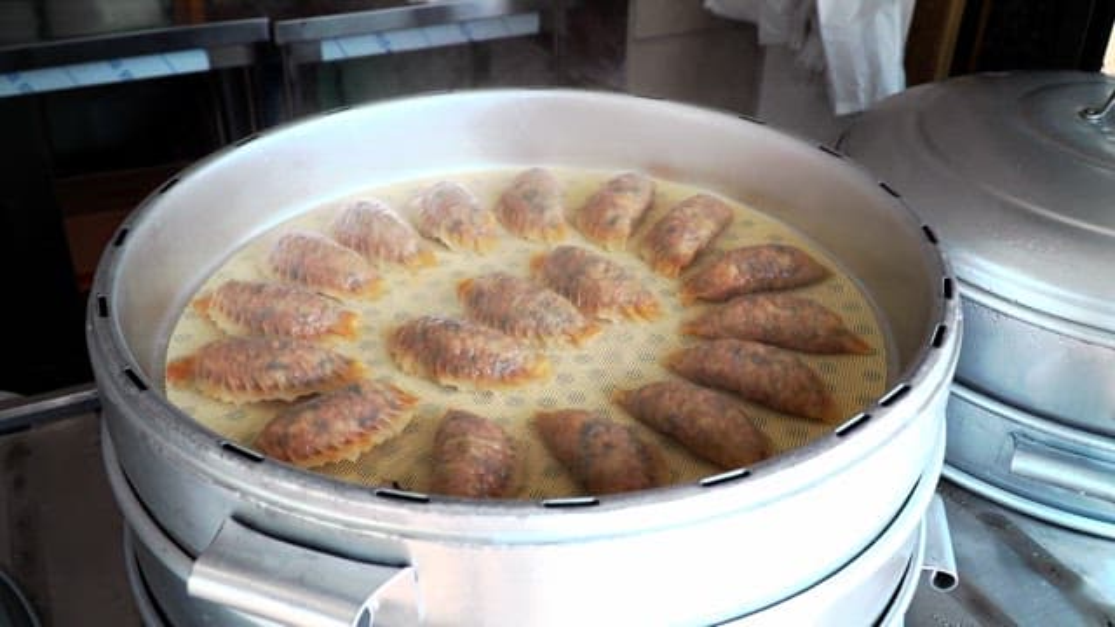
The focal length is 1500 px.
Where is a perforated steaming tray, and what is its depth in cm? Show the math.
Position in the image: (570, 366)
Opposite edges: (168, 350), (884, 335)
Span in the image = sqrt((884 - 168)^2 + (350 - 335)^2) = 716 px
Real span: about 41.9 cm
Depth = focal length * real span / span in the image = 1500 * 41.9 / 716 = 87.8 cm
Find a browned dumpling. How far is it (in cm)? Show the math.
Position in the image: (263, 370)
Opposite edges: (168, 370), (363, 368)
Span in the image = sqrt((363 - 168)^2 + (370 - 368)^2) = 195 px
Real span: about 11.1 cm
Depth = focal length * real span / span in the image = 1500 * 11.1 / 195 = 85.4 cm
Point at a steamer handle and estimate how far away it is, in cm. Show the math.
Position in the image: (939, 549)
Opposite edges: (934, 495), (943, 591)
Span in the image = sqrt((943 - 934)^2 + (591 - 495)^2) = 96 px
Real span: about 5.2 cm
Depth = focal length * real span / span in the image = 1500 * 5.2 / 96 = 81.2 cm
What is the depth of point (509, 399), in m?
0.850
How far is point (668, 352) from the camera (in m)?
0.886
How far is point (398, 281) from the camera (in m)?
0.956
